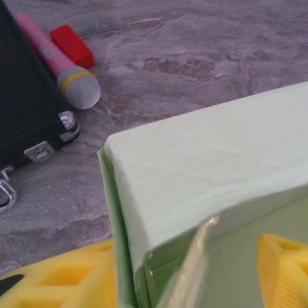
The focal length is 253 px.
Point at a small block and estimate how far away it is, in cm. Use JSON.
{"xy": [72, 46], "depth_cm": 35.3}
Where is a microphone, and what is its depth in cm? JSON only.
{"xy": [63, 67], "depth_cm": 32.9}
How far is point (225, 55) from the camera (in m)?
0.447
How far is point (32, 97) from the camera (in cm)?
28.3
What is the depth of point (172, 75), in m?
0.410
